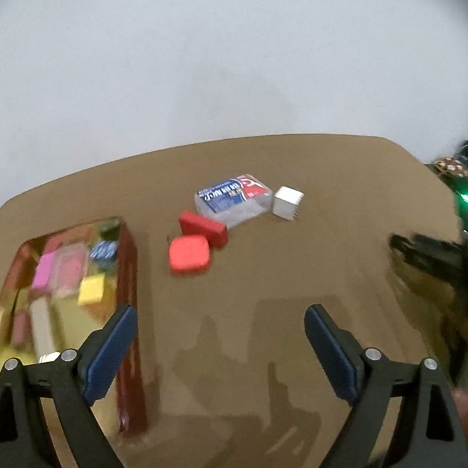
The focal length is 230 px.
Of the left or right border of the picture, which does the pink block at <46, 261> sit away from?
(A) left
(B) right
B
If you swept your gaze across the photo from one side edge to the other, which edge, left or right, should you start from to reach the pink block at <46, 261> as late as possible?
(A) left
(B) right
B
